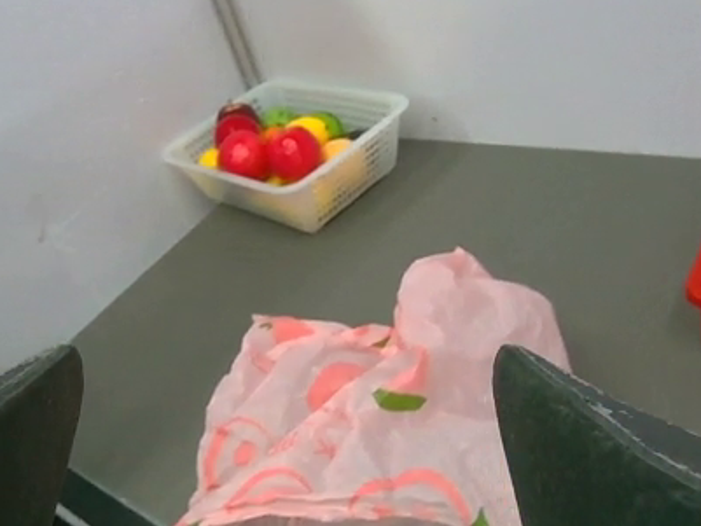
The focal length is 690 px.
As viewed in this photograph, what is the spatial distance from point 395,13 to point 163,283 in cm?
52.1

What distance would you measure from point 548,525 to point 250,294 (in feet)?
2.67

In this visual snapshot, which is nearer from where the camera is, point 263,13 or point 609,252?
point 609,252

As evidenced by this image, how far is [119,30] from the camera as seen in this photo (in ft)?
3.30

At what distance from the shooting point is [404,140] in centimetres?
113.1

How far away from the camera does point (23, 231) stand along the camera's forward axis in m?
0.94

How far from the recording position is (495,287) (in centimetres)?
61.5

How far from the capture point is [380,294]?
2.760ft

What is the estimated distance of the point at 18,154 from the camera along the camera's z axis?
3.008ft

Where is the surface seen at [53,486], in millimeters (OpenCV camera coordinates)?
(-57, 43, 127)

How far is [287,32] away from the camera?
1133 millimetres

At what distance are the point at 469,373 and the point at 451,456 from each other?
8.2cm

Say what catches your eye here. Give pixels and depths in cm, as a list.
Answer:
- pink plastic bag (392,415): 50.8 cm

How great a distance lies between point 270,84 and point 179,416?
657mm

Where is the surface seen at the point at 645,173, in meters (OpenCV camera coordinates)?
(0.374, -0.112, 0.887)

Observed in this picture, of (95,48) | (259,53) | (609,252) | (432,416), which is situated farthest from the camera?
(259,53)

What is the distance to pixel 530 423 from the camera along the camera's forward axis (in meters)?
0.13

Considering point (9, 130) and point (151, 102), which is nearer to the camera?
point (9, 130)
